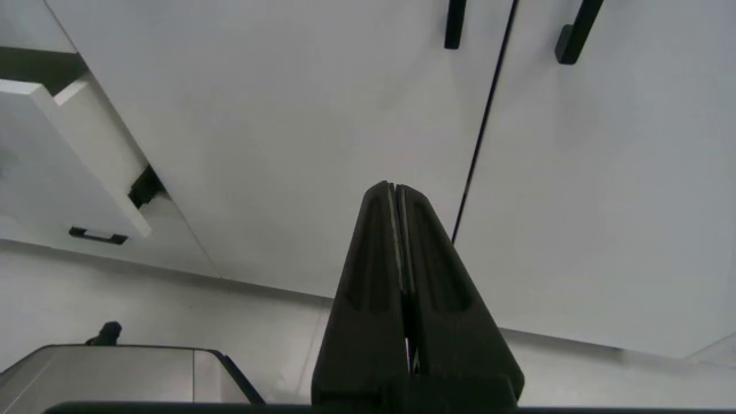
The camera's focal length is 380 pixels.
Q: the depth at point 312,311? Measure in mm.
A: 777 millimetres
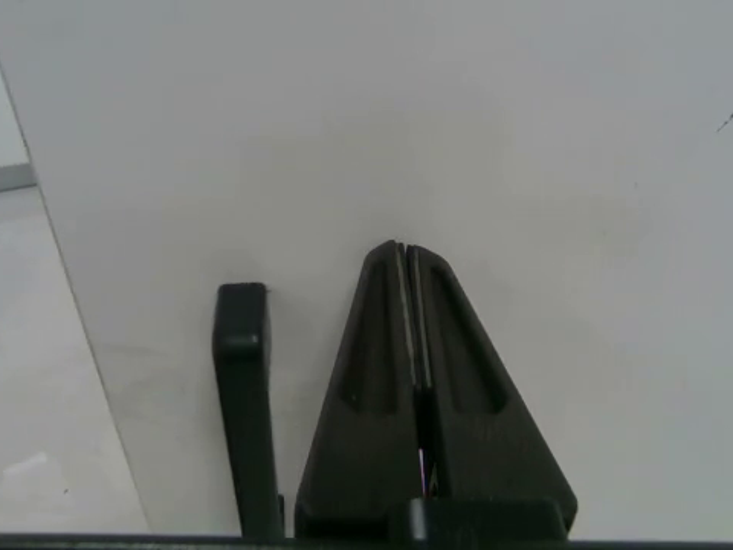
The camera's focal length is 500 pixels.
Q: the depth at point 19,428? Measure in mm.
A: 955 millimetres
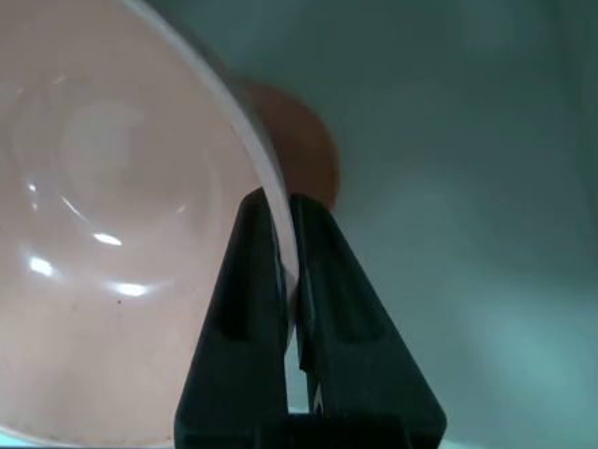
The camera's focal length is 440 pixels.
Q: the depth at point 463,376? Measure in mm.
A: 230 millimetres
